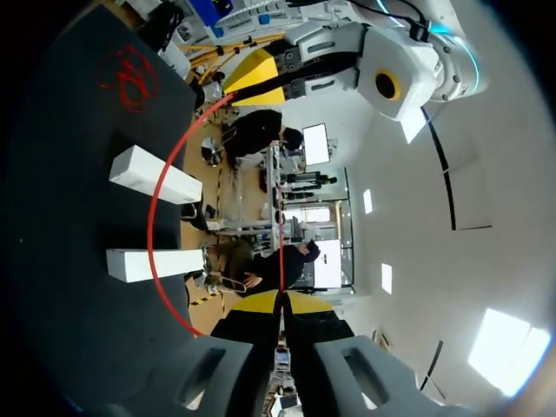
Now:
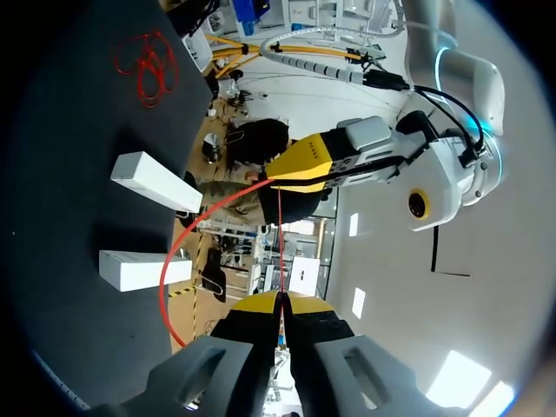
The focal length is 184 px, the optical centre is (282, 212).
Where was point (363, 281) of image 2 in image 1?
[387, 255]
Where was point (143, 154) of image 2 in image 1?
[135, 147]
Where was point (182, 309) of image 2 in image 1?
[211, 315]
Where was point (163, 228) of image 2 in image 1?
[169, 224]
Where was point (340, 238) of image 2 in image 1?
[357, 218]
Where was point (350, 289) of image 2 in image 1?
[376, 266]
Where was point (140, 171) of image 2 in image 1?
[133, 161]
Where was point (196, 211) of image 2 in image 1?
[198, 200]
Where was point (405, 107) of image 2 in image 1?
hidden
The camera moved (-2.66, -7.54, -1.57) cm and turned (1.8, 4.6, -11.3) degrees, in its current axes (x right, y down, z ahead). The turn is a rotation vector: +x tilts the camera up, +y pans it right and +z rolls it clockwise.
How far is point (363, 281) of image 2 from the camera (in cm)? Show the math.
Same point in image 1: (387, 255)
Lens distortion: too large to triangulate
Depth by eye ≈ 334.0 cm
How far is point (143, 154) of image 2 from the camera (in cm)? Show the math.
Same point in image 1: (135, 147)
Lens distortion: too large to triangulate
Depth by eye ≈ 27.4 cm
